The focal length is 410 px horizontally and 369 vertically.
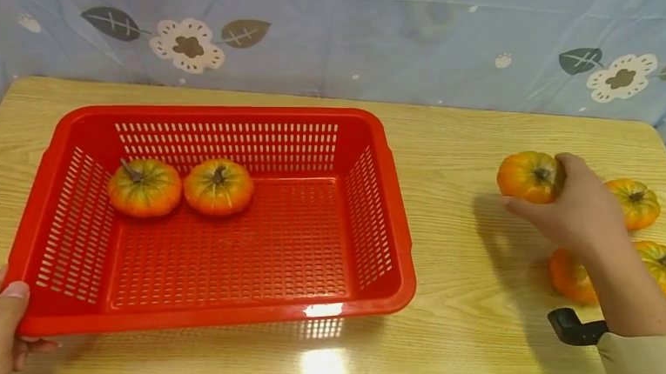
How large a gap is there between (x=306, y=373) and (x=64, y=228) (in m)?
0.29

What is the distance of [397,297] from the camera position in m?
0.35

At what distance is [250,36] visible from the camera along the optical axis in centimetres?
54.7

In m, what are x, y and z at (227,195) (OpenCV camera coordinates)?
(-0.118, 0.011, 0.457)

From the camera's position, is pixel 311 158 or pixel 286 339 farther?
pixel 311 158

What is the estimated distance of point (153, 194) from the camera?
448 mm

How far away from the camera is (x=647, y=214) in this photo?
20.18 inches

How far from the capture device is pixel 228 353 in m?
0.41

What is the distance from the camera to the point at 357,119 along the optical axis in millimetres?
476

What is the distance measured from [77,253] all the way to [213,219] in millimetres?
143

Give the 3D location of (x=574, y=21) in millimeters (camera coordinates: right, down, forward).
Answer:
(304, -230, 530)

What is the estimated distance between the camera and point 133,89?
1.996ft

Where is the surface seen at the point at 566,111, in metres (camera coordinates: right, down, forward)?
(0.376, -0.134, 0.667)

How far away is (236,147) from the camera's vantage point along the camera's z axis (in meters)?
0.53

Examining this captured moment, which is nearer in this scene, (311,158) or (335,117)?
(335,117)

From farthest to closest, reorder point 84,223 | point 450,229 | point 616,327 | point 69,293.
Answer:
1. point 450,229
2. point 84,223
3. point 69,293
4. point 616,327

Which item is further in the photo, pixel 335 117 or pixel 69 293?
pixel 335 117

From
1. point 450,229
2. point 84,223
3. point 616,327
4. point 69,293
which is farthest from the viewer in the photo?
point 450,229

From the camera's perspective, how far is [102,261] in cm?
43.3

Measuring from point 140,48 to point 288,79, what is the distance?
0.20 m

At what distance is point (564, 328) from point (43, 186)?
1.712ft

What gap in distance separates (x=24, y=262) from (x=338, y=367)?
1.006 feet

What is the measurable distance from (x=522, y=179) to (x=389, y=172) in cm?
15.5
